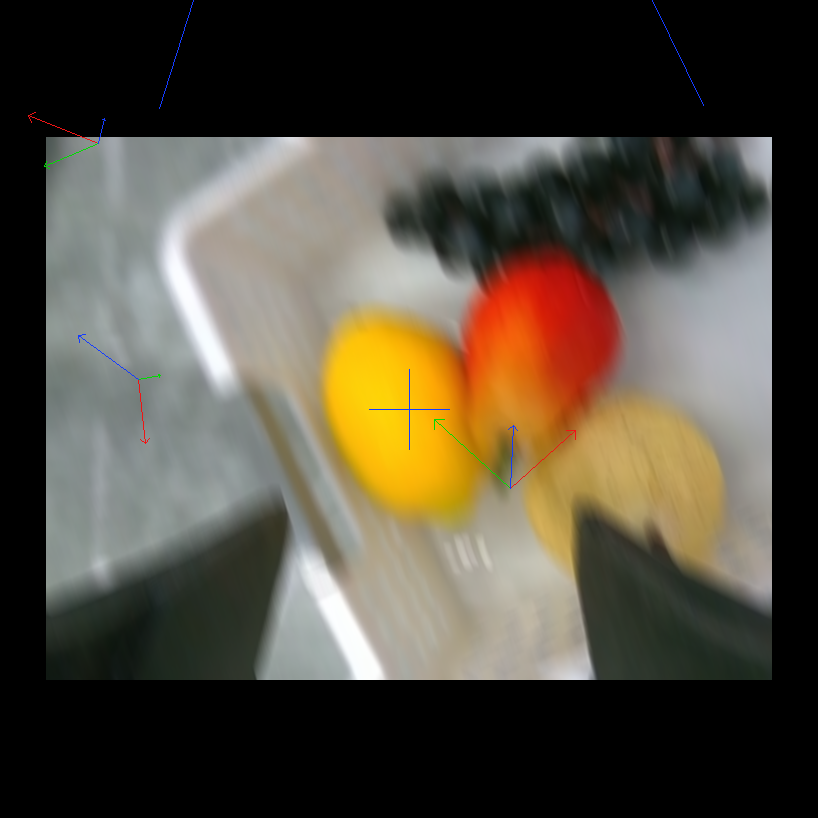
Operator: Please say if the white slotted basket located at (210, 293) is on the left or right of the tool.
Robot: left
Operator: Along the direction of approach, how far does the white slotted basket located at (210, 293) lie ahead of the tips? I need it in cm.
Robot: 10.8
